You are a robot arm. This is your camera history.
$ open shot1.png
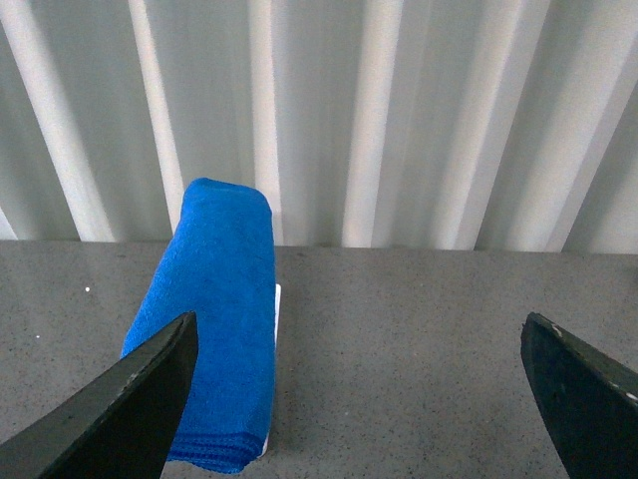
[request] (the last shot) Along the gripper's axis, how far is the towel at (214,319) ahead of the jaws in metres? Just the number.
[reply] 0.157
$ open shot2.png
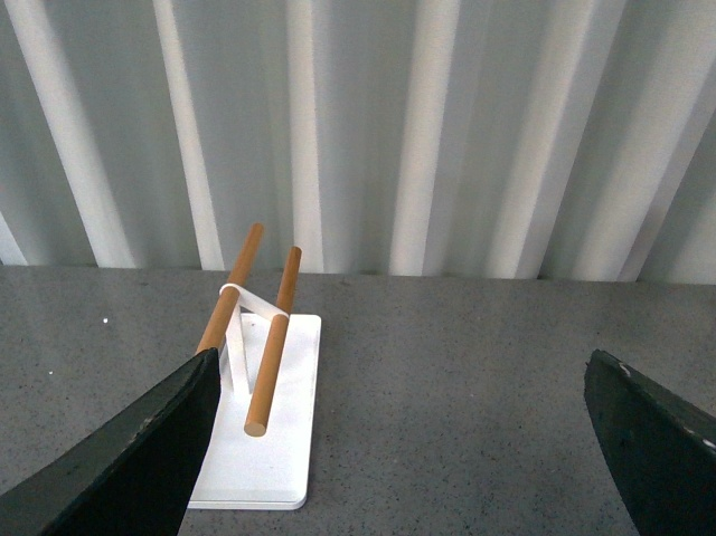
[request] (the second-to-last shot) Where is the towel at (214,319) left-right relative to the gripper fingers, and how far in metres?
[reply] left: 0.088
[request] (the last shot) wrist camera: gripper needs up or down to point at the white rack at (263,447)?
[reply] down
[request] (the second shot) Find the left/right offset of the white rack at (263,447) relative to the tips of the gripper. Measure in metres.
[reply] left: 0.095
